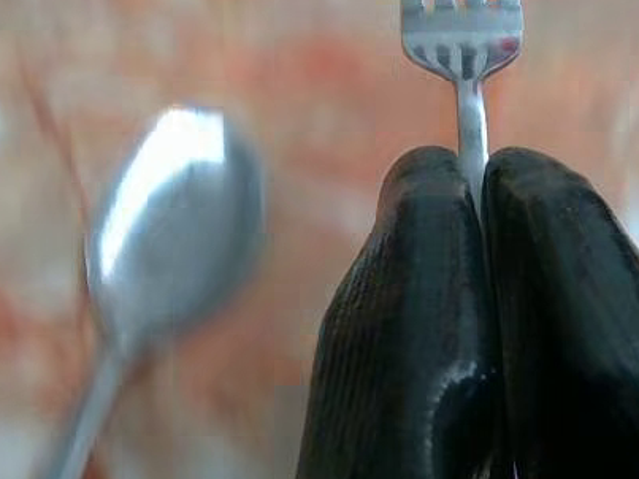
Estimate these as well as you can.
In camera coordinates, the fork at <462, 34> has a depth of 0.12 m.
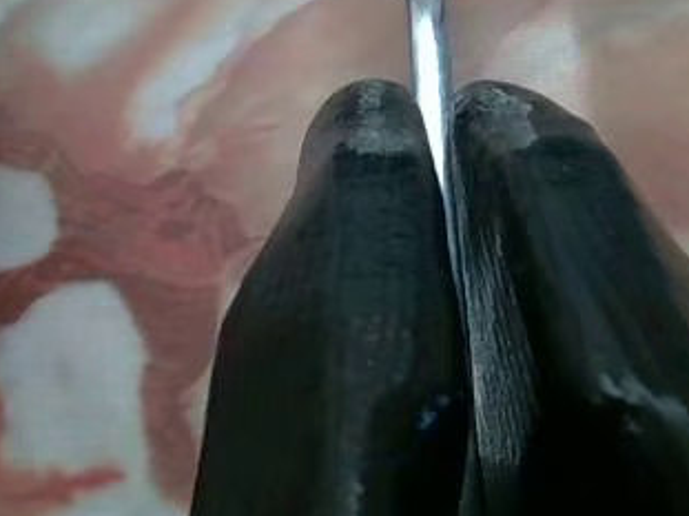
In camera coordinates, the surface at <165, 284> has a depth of 0.12 m.
